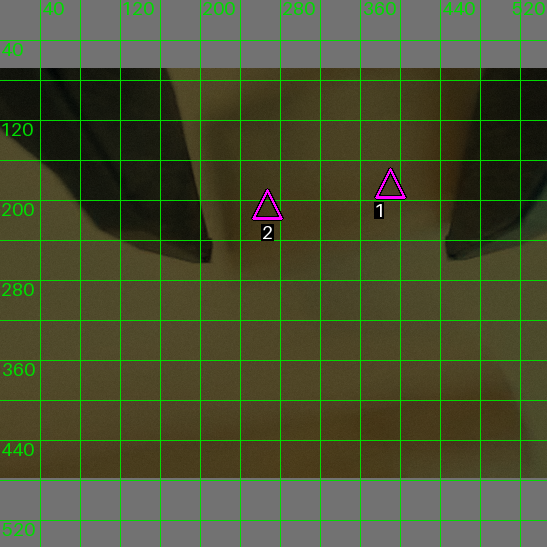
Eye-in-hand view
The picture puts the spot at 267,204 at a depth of 10.3 cm.
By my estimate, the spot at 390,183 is 9.7 cm from the camera.
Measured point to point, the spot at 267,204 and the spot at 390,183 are 2.9 cm apart.
